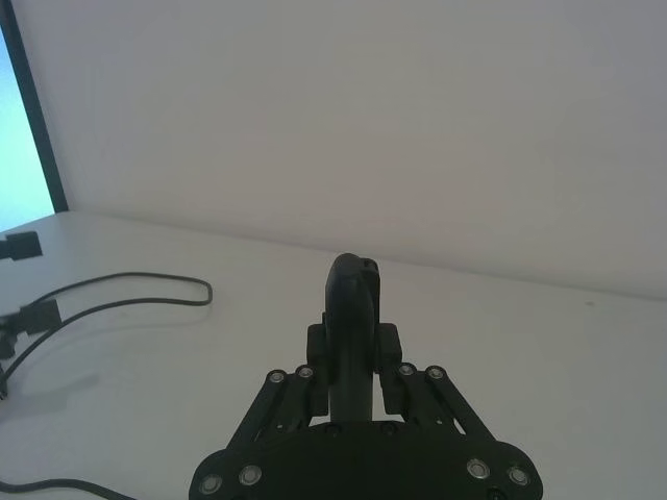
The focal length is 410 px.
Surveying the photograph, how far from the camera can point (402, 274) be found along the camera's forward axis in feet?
1.72

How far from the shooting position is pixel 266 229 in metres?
0.64

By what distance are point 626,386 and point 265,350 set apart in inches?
13.29

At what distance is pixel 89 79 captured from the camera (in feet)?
2.04

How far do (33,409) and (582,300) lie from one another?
573mm

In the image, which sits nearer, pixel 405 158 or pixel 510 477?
pixel 510 477

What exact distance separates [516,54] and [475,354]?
1.062 ft

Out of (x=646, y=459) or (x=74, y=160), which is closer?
(x=646, y=459)

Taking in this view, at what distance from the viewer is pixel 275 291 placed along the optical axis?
1.626ft

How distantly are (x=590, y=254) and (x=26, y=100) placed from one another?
879 mm

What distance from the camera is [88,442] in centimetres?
31.0

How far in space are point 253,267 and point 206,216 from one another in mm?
175

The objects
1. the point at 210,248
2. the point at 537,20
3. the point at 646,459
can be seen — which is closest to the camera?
the point at 646,459

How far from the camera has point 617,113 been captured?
42.9 cm

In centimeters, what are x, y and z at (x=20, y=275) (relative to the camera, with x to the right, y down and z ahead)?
(-39.6, 3.2, 50.9)

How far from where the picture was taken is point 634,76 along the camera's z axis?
1.351ft

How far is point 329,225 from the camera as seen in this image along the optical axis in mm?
607

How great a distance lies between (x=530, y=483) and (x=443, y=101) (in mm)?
461

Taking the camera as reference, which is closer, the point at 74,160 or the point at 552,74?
the point at 552,74

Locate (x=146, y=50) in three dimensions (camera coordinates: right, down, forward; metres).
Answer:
(-0.266, -0.281, 0.571)

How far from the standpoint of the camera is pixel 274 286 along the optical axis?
0.50 m

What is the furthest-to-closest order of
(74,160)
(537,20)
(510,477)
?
(74,160), (537,20), (510,477)

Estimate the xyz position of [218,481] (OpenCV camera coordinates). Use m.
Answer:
(-0.028, 0.055, 0.097)
